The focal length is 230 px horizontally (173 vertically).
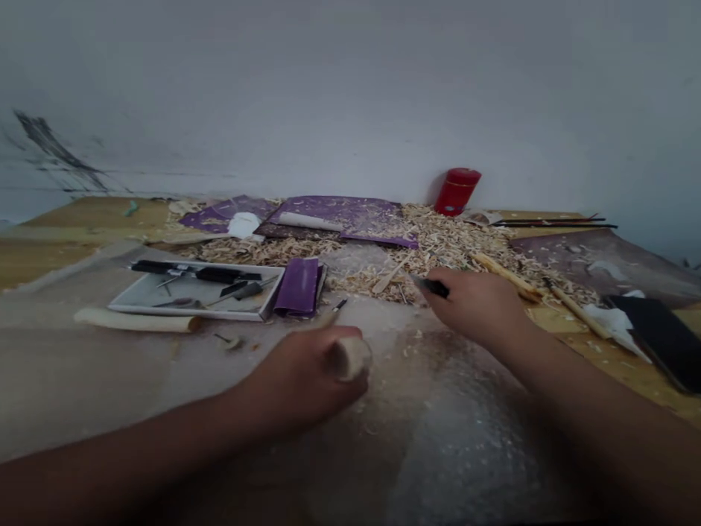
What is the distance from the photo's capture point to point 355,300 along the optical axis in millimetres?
325

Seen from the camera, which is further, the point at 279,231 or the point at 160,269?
the point at 279,231

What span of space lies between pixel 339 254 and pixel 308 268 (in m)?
0.075

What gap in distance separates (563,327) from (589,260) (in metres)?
0.230

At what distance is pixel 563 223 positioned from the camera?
49.4 cm

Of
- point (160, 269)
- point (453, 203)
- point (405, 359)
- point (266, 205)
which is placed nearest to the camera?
point (405, 359)

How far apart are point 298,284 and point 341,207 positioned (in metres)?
0.286

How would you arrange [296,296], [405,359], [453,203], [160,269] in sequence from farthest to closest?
1. [453,203]
2. [160,269]
3. [296,296]
4. [405,359]

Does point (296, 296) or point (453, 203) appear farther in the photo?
point (453, 203)

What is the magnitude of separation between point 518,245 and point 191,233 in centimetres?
61.9

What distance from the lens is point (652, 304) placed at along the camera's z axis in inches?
12.09

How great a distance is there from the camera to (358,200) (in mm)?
553

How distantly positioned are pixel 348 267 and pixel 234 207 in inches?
12.98

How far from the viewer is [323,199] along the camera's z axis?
0.550m

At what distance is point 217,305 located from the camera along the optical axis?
321 millimetres

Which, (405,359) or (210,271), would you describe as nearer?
(405,359)

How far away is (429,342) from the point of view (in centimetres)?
26.7

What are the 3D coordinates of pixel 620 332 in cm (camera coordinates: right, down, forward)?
(34.6, 11.8, 26.7)

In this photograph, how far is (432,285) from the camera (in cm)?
20.3

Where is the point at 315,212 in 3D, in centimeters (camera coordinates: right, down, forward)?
(-7.2, -14.0, 49.6)

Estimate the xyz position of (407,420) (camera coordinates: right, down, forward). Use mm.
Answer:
(52, 187, 207)

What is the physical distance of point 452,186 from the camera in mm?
474

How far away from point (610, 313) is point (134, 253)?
70.2 centimetres
